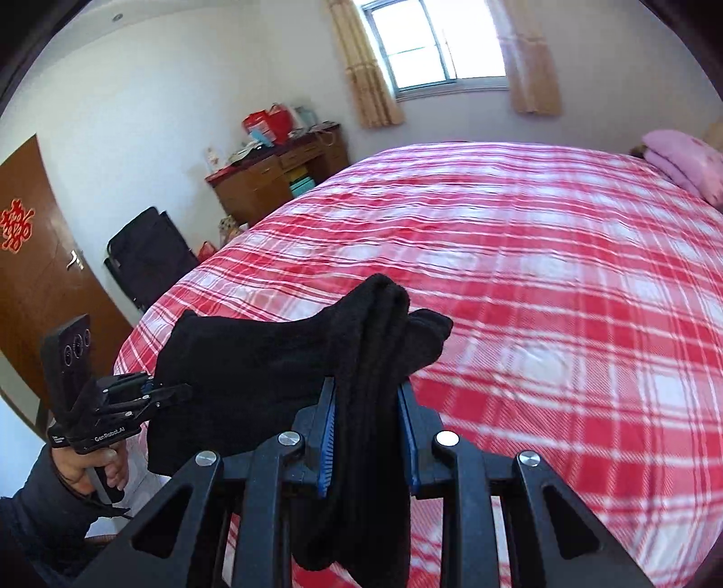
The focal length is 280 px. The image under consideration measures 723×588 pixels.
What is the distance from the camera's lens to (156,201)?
155.4cm

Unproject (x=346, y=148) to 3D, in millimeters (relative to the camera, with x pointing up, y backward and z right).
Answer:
(1493, -2271, -158)

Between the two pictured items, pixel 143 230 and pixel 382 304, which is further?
pixel 143 230

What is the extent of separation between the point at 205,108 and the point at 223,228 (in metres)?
1.112

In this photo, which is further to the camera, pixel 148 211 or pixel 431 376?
pixel 148 211

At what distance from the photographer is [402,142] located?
2004 mm

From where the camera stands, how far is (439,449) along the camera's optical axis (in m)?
0.072

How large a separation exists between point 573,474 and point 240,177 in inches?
83.75

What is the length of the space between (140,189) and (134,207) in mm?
139

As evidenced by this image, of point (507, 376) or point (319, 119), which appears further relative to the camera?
point (319, 119)

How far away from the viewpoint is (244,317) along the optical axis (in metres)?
0.436

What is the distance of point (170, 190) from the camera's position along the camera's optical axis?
161.7 centimetres

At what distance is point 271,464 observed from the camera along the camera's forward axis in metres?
0.065

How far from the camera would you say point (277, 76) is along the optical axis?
6.418ft

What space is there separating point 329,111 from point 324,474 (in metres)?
2.761

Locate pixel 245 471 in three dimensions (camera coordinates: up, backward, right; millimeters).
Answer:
(-45, -64, -33)

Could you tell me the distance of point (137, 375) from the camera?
22.5 centimetres

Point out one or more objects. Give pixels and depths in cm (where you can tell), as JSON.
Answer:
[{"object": "wooden desk", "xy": [276, 177], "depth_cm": 179.2}, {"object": "black folded chair", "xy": [148, 253], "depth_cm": 151.8}, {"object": "brown door", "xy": [36, 253]}, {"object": "pants", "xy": [253, 362]}]
